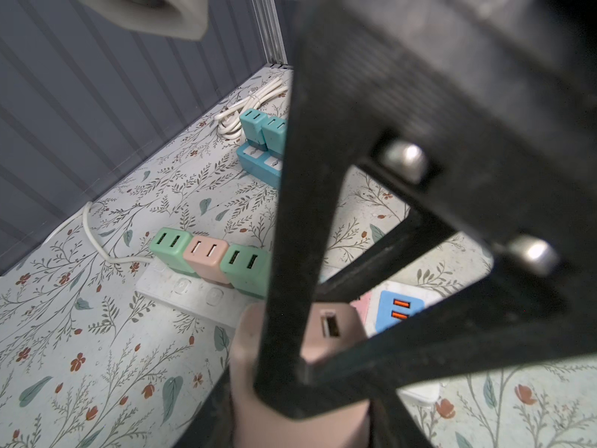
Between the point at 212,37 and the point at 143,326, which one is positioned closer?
the point at 143,326

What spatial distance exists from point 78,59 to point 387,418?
1.892 feet

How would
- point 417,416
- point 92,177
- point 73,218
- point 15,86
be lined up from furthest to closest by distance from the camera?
point 92,177, point 73,218, point 15,86, point 417,416

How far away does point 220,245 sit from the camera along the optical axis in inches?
8.85

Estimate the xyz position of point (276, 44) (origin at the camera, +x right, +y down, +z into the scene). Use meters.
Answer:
(-0.058, -0.445, 0.668)

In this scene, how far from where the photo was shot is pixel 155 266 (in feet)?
0.938

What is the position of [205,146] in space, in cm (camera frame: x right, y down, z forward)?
(-17.4, -13.5, 47.3)

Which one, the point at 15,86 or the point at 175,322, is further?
the point at 15,86

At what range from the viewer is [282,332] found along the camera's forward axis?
5.7cm

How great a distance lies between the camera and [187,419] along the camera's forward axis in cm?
21.7

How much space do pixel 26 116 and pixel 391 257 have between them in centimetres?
54.6

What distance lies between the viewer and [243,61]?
2.088 ft

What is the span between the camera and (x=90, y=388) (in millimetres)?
251

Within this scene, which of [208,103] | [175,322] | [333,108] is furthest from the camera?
[208,103]

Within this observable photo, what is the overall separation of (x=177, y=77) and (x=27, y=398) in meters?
0.523

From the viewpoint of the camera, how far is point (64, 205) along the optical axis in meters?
0.448

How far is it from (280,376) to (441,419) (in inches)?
7.51

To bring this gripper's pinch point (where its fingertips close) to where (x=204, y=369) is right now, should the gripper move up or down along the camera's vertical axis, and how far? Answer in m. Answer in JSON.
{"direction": "down", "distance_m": 0.078}

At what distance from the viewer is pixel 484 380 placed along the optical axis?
7.51 inches

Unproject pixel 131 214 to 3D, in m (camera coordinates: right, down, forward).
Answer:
(-0.262, -0.013, 0.398)

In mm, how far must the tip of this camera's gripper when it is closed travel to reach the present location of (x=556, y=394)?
212

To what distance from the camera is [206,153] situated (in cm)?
45.7

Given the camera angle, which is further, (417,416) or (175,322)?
(175,322)

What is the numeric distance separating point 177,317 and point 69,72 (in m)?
0.407

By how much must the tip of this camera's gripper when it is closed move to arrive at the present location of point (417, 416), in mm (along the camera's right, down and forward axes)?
(89, 84, 93)

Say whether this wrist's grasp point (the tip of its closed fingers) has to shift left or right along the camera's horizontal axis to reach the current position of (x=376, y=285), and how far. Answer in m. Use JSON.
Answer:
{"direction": "right", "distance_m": 0.029}
